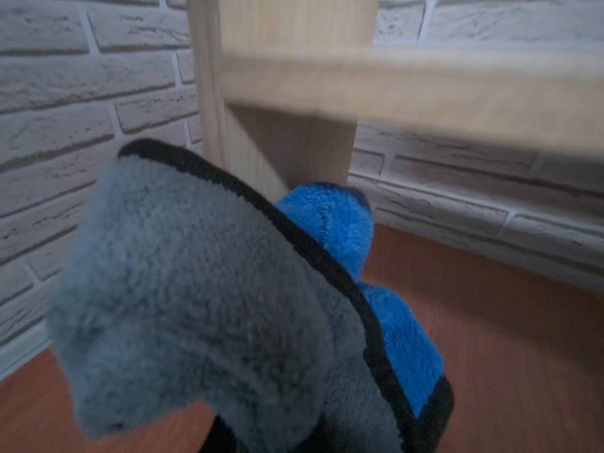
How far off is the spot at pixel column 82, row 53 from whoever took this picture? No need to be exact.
around 0.27 metres
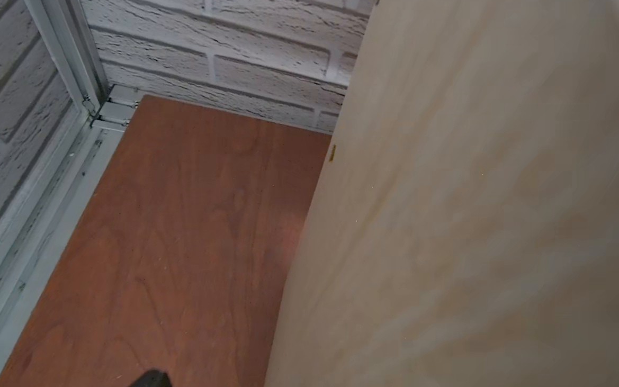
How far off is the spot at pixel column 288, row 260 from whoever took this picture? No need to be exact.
around 0.40 metres
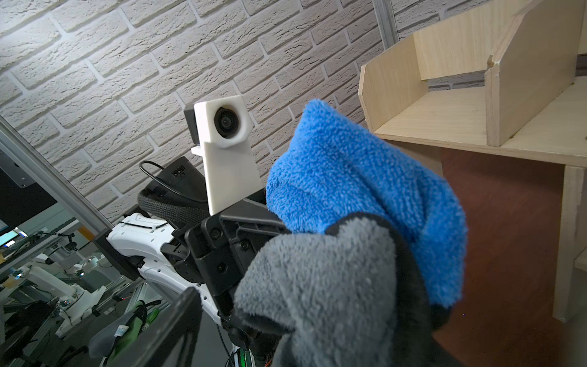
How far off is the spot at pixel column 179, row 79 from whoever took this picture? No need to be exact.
around 0.54 metres
